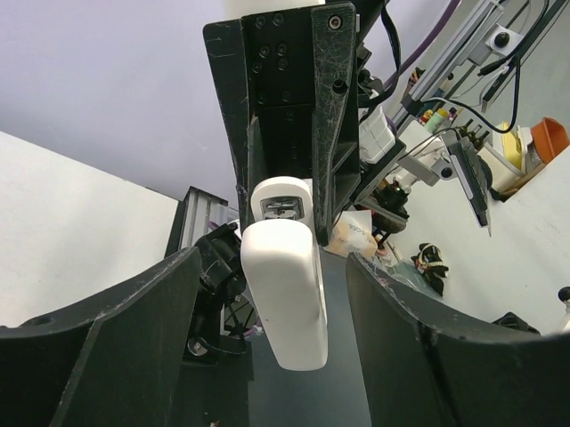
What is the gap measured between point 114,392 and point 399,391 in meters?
0.064

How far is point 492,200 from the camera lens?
229.1cm

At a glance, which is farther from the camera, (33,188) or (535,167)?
(535,167)

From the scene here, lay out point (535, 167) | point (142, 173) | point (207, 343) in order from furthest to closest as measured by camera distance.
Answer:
1. point (535, 167)
2. point (142, 173)
3. point (207, 343)

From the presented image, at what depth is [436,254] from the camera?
244.8 cm

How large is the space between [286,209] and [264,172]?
6.0cm

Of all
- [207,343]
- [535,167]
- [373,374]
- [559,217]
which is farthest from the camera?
[535,167]

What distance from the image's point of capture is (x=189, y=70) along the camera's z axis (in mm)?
626

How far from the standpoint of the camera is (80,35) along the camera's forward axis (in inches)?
22.49

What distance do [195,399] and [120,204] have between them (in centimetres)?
36.8

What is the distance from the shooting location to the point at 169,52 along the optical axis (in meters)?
0.603

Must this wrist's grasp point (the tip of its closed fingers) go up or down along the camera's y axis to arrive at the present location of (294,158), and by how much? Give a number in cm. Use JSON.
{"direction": "up", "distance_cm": 5.5}

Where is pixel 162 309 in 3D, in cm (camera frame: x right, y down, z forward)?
(-3.7, 2.8, 10.6)

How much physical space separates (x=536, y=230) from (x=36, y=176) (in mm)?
2368

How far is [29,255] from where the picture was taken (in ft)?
1.538

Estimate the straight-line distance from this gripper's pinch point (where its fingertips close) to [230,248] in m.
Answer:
0.326

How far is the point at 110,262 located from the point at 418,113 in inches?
23.87

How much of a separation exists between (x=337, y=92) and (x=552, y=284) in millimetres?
2238

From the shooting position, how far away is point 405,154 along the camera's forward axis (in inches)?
29.40

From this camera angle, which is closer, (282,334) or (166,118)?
(282,334)

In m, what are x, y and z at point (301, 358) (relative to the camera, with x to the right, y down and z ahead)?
(0.009, 0.071, 0.177)

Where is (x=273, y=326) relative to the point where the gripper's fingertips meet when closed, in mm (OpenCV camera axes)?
(1, 32, 7)

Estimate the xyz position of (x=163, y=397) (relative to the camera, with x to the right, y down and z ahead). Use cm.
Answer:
(-3.7, 5.6, 10.8)

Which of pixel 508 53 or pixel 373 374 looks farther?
pixel 508 53

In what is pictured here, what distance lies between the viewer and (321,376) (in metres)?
0.587

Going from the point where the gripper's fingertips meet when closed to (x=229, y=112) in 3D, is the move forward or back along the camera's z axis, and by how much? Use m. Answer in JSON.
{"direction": "forward", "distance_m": 0.037}

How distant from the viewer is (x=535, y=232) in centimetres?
201.1
